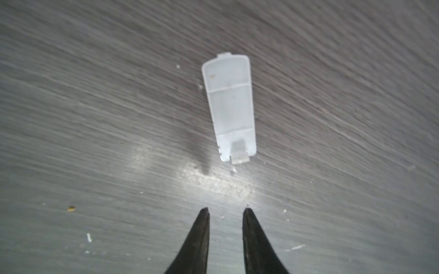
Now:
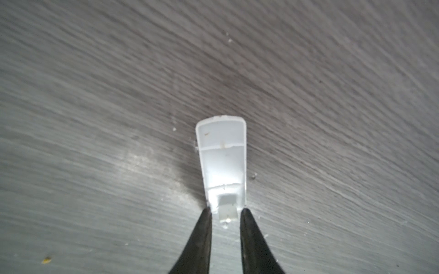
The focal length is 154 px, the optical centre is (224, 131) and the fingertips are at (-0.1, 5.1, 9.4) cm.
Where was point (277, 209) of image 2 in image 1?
[282, 153]
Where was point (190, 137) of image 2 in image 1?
[193, 75]
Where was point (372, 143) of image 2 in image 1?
[375, 77]
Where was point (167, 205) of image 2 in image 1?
[177, 150]
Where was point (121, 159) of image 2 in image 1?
[130, 101]
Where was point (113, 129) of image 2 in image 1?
[121, 68]
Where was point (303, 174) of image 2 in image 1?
[306, 114]
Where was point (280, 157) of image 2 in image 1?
[282, 95]
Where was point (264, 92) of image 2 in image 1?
[263, 22]
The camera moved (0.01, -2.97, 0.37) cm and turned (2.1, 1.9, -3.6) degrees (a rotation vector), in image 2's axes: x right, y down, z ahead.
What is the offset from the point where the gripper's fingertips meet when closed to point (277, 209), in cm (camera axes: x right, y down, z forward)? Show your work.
In image 1: (282, 153)
Lens distortion: small
Without the rotation = (282, 153) rotated by (-2.1, -1.9, 3.6) degrees = (275, 162)
Parallax in y = 162 - 209 = -47 px
Pixels from centre = 162 - 131 = 31 px
Depth = (focal length × move down - pixels from centre × move ahead) / parallax = (154 × (-2.97) - 31 × 0.37) / (-47) = (-457.38 - 11.47) / (-47) = -468.85 / (-47) = 10.0 cm
Right of the camera ≈ 3.4 cm
Down from the camera ≈ 4.8 cm
From the fingertips = (right, down, depth) - fingertips = (3.4, 4.8, 10.0) - (-0.1, 5.1, 9.4) = (3.5, -0.3, 0.6) cm
Between the fingers? maybe
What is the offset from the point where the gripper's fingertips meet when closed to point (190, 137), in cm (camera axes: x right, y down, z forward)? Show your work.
In image 1: (193, 75)
Lens distortion: small
Without the rotation = (193, 75) rotated by (-2.1, -1.9, 3.6) degrees = (191, 79)
Parallax in y = 79 - 137 = -58 px
Pixels from centre = 79 - 131 = -52 px
Depth = (focal length × move down - pixels from centre × move ahead) / parallax = (154 × (-2.97) - (-52) × 0.37) / (-58) = (-457.38 - (-19.24)) / (-58) = -438.14 / (-58) = 7.6 cm
Right of the camera = (x - centre x) × depth / focal length = (190 - 224) × 7.6 / 154 = -1.7 cm
Down from the camera = (y - centre y) × depth / focal length = (137 - 131) × 7.6 / 154 = 0.3 cm
From the fingertips = (right, down, depth) - fingertips = (-1.7, 0.3, 7.6) - (-0.1, 5.1, 9.4) = (-1.6, -4.8, -1.8) cm
Between the fingers? no
